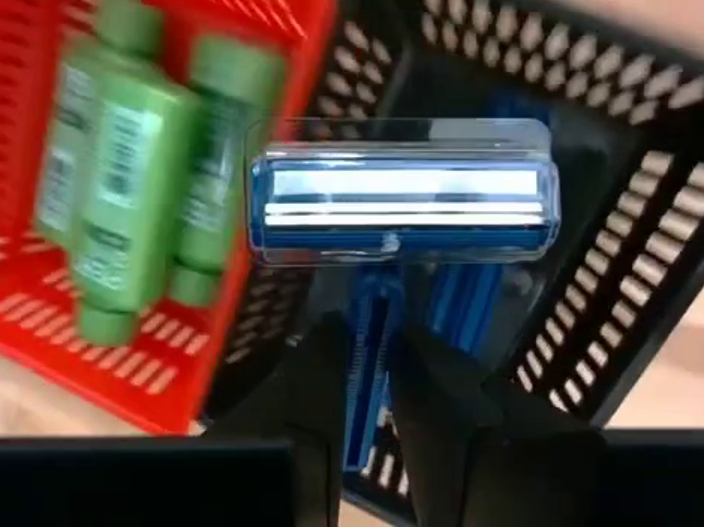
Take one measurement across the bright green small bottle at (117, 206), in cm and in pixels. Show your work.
Physical span ~ 3.0 cm
Endpoints: (85, 201), (175, 216)
Apparent span = sqrt((175 - 85)**2 + (216 - 201)**2) = 91 px
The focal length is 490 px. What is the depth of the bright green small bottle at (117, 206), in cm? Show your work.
Distance from the camera = focal length * physical span / apparent span = 490 * 3.0 / 91 = 16.2 cm
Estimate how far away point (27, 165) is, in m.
0.189
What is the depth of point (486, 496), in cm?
6.1
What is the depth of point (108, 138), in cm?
15.4
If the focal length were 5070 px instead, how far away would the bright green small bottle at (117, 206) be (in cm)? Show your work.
Distance from the camera = focal length * physical span / apparent span = 5070 * 3.0 / 91 = 167.1 cm
